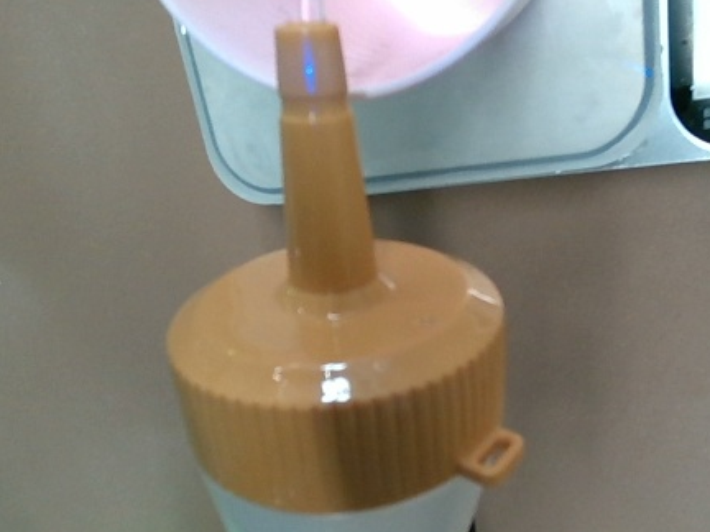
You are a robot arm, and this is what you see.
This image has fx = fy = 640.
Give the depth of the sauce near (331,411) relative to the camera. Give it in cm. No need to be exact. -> 7
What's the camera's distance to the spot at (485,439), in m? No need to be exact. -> 0.08
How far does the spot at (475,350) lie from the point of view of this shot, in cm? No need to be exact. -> 8
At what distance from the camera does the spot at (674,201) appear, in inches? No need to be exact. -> 8
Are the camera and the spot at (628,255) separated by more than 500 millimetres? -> No
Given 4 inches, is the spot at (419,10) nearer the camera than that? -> No
